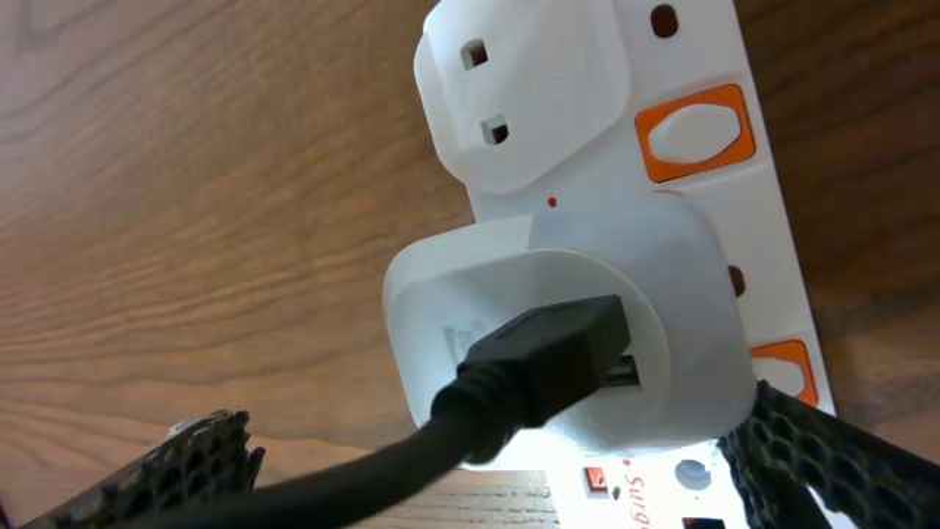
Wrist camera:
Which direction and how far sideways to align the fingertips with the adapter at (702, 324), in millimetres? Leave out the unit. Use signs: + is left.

-36

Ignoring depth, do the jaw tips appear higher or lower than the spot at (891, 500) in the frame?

higher

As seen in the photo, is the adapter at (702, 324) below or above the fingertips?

above

